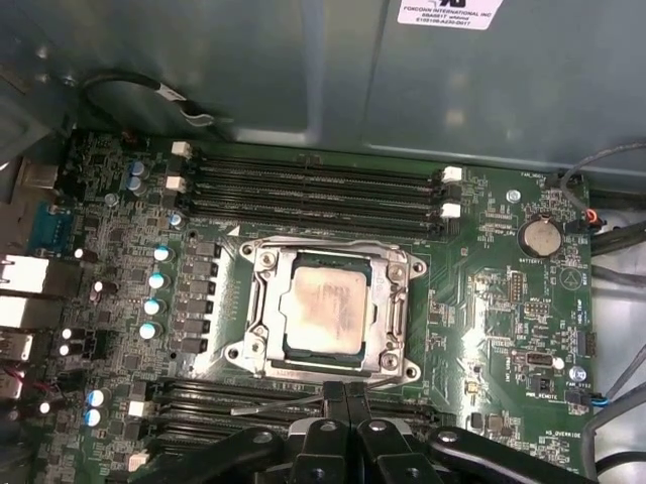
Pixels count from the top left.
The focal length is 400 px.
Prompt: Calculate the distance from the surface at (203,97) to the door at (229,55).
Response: This image doesn't seem to have a door in it.

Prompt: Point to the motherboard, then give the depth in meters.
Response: (485,303), 0.216 m

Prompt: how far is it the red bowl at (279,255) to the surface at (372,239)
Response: I can't tell, because I don't see any red bowl.

